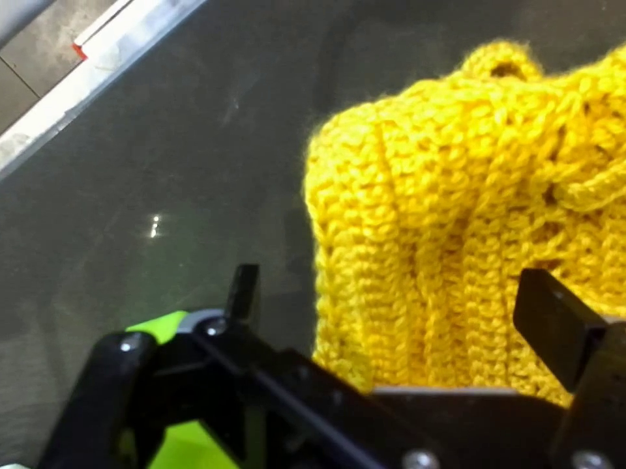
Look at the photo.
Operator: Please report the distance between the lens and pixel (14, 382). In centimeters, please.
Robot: 21 cm
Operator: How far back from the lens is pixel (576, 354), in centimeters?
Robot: 13 cm
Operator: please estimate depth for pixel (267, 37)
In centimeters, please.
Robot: 17 cm
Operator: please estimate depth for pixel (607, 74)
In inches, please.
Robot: 6 in
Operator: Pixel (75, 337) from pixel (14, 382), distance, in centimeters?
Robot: 4 cm
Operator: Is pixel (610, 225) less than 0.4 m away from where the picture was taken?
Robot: yep
